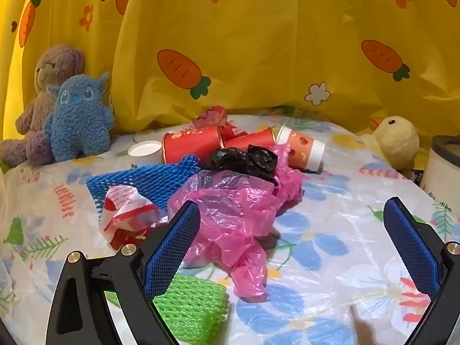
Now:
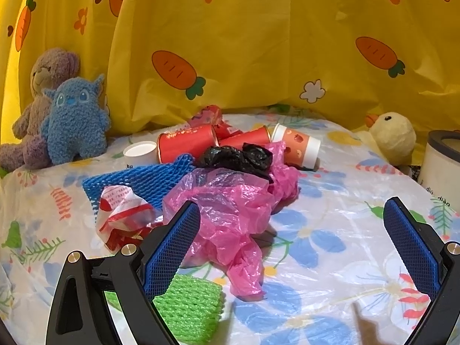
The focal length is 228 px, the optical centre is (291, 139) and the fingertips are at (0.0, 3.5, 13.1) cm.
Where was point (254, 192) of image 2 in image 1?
[259, 195]
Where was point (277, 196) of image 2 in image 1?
[282, 198]
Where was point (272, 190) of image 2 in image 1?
[276, 193]
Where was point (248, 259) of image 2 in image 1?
[252, 261]
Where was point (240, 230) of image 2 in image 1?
[245, 233]
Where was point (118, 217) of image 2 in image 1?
[123, 217]
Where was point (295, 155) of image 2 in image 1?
[300, 157]
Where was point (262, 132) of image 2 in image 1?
[267, 134]
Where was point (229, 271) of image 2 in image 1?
[233, 272]
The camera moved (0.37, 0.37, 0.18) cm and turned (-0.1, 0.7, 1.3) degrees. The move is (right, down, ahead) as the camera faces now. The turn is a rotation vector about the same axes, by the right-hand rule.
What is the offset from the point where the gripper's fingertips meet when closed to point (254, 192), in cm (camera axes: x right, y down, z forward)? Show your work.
In image 1: (259, 195)
Lens distortion: small
With the camera's turn undone = (259, 195) rotated by (0.1, -0.7, -1.3) degrees = (257, 195)
Shift in x = 257 − 254 = 3 px, too small to triangulate
Estimated depth ≈ 19.6 cm
Right of the camera ≈ -3.3 cm
Down from the camera ≈ 4.7 cm
Offset = (right, down, depth) − fingertips = (-3.3, 4.7, 19.6) − (0.0, 3.5, 13.1) = (-3.3, 1.2, 6.5) cm
Between the fingers? no
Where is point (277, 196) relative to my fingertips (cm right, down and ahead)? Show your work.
In image 1: (282, 198)
Lens distortion: small
With the camera's turn undone = (282, 198) rotated by (0.1, -0.7, -1.3) degrees = (281, 198)
Shift in x = 281 − 277 = 4 px, too small to triangulate
Estimated depth ≈ 27.7 cm
Right of the camera ≈ -1.7 cm
Down from the camera ≈ 7.1 cm
Offset = (right, down, depth) − fingertips = (-1.7, 7.1, 27.7) − (0.0, 3.5, 13.1) = (-1.7, 3.6, 14.6) cm
Between the fingers? no
